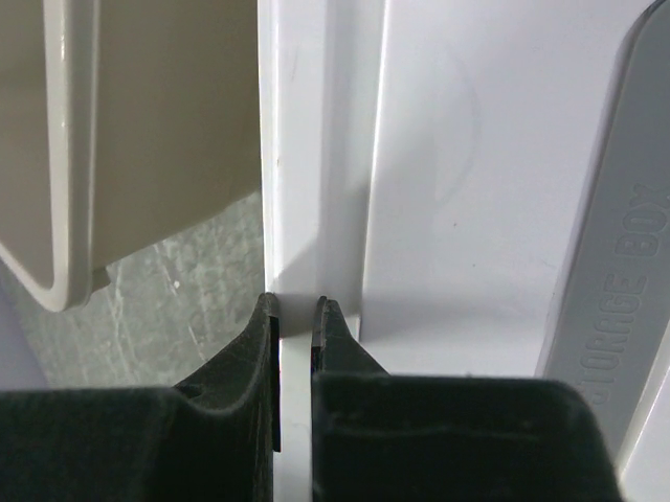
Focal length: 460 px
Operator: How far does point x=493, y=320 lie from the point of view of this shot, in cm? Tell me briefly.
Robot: Somewhere near 17.6 centimetres.
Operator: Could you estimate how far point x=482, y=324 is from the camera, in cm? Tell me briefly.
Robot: Around 17.7 centimetres.
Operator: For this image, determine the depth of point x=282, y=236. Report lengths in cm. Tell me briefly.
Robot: Roughly 14.3 centimetres from the viewpoint.
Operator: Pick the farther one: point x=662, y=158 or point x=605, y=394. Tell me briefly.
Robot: My answer is point x=605, y=394.
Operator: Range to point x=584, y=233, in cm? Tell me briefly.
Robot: It's 16.1 centimetres away.
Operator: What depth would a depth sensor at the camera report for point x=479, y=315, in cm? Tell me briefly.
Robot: Close to 17.5 centimetres.
